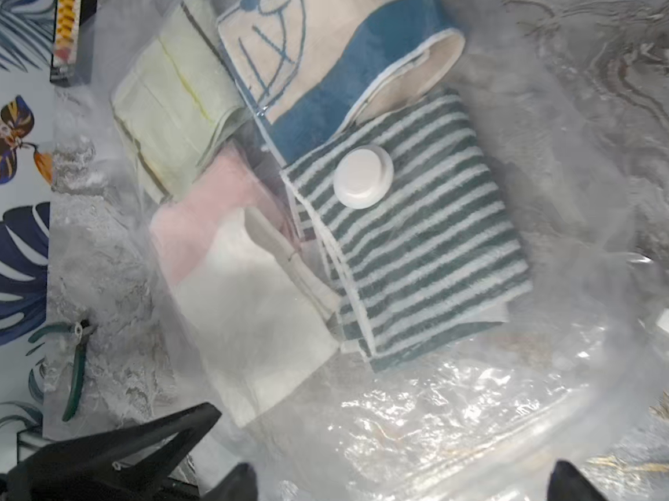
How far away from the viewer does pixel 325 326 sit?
0.402 metres

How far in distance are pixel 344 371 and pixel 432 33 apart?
30.4 cm

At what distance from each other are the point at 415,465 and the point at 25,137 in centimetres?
75.7

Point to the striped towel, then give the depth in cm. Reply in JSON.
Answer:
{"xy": [426, 250], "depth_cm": 33.0}

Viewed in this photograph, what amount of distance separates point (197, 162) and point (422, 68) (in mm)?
297

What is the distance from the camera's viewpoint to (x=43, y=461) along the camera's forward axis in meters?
0.225

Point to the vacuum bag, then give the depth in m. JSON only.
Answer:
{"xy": [468, 424], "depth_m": 0.322}

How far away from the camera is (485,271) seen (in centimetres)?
30.7

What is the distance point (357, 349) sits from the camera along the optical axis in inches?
15.02

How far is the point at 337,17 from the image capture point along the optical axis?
380 millimetres

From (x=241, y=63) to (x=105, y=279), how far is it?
0.344m

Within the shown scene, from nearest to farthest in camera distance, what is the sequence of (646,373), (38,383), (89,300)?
1. (646,373)
2. (89,300)
3. (38,383)

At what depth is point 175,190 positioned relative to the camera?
53.4 centimetres

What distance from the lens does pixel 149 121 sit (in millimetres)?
573

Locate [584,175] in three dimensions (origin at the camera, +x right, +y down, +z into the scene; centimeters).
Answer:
(20.4, -5.8, 28.8)

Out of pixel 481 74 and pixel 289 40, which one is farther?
pixel 289 40

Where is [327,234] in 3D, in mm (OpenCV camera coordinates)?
(-3, -14, 380)

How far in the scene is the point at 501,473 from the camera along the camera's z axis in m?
0.304

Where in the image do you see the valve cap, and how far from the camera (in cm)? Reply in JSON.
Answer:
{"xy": [364, 176], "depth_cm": 34.6}

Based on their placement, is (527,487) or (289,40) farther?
(289,40)
